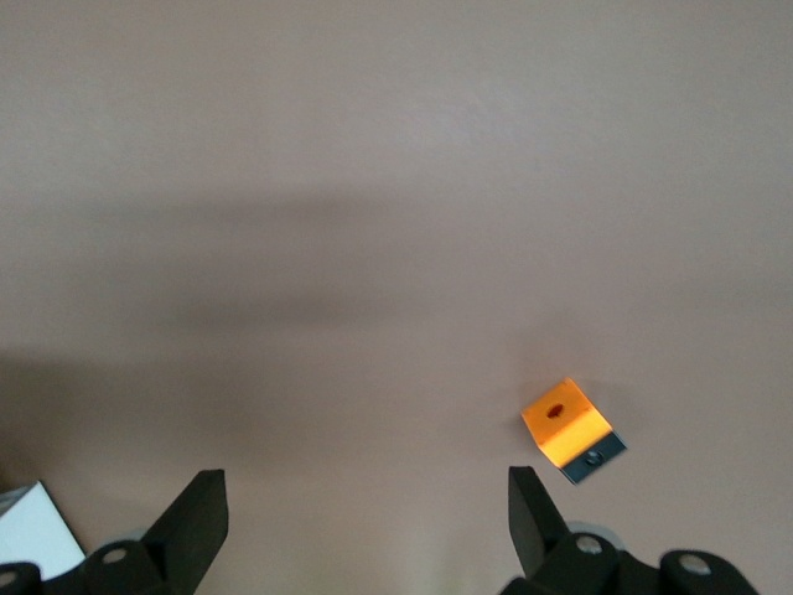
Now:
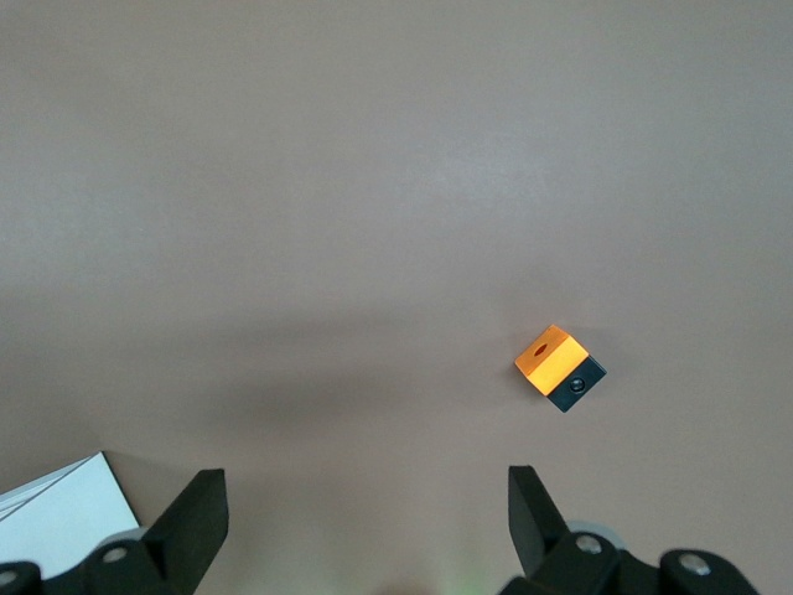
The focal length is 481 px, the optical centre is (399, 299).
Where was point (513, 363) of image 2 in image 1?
[520, 415]
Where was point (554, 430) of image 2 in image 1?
[554, 484]
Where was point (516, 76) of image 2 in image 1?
[567, 85]
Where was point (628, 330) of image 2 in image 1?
[650, 388]
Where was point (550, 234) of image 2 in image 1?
[581, 279]
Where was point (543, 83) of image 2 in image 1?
[599, 98]
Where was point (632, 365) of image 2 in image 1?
[647, 424]
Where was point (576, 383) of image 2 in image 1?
[593, 456]
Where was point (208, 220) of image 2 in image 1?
[171, 229]
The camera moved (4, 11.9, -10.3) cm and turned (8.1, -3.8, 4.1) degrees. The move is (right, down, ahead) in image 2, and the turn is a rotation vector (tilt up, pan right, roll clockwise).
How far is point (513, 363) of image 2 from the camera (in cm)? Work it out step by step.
Same point in image 1: (520, 415)
Lens distortion: small
With the camera's turn undone = (520, 415) rotated by (-8.1, 3.8, -4.1) degrees = (572, 482)
Shift in y = 482 − 363 = 119 px
Pixels from centre = 482 − 299 = 183 px
Depth = (focal length × move down − pixels from centre × move ahead) ÷ shift = (481 × 11.9 − 183 × (-10.3)) ÷ 119 = (5723.9 − (-1884.9)) ÷ 119 = 7608.8 ÷ 119 = 63.9 cm
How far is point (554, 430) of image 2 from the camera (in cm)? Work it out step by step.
Same point in image 1: (554, 484)
Lens distortion: small
With the camera's turn undone = (554, 484) rotated by (-8.1, 3.8, -4.1) degrees = (619, 559)
Shift in y = 559 − 430 = 129 px
Pixels from centre = 559 − 299 = 260 px
Depth = (focal length × move down − pixels from centre × move ahead) ÷ shift = (481 × 11.9 − 260 × (-10.3)) ÷ 129 = (5723.9 − (-2678)) ÷ 129 = 8401.9 ÷ 129 = 65.1 cm
